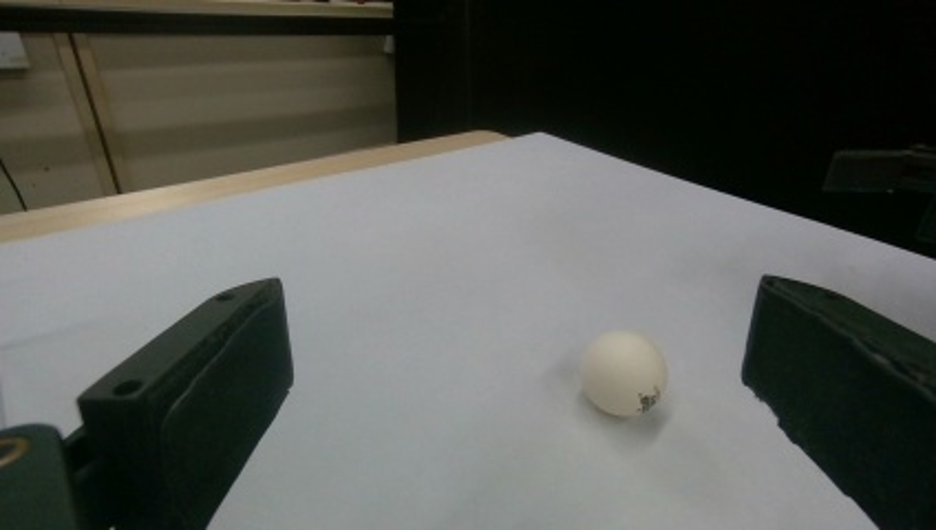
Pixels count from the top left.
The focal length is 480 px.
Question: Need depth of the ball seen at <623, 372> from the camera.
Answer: 21 cm.

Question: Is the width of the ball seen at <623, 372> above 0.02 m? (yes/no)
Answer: yes

